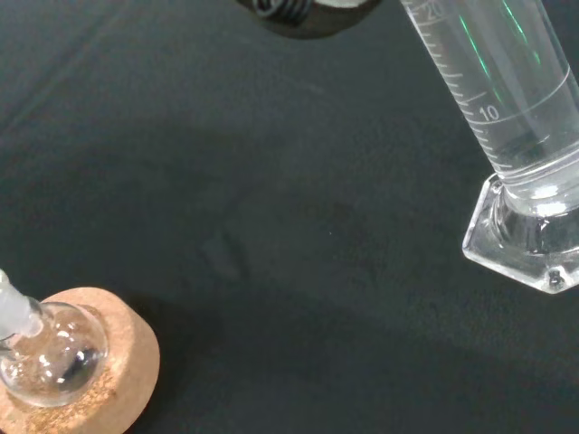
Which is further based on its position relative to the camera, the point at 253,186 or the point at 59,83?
the point at 59,83

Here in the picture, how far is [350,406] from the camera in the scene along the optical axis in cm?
25.2

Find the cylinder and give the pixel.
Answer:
(513, 108)

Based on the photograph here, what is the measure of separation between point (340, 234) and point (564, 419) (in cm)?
13.8

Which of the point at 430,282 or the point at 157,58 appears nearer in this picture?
the point at 430,282

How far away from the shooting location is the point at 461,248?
0.285 meters

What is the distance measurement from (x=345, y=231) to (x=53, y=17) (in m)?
0.419

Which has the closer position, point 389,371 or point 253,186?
point 389,371

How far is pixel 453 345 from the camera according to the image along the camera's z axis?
0.256 meters

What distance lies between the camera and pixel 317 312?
0.284 metres

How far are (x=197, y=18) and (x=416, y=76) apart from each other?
21.7 cm

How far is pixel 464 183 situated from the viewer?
30.9 centimetres

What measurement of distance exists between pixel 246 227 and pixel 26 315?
12.8 cm

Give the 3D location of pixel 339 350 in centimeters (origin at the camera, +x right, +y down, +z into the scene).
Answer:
(2.3, 6.4, 26.9)

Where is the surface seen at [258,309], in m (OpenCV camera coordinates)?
(-0.018, 0.049, 0.294)

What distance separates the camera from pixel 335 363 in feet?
0.870

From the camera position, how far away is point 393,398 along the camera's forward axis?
0.249 m

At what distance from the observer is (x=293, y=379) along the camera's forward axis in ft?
0.873
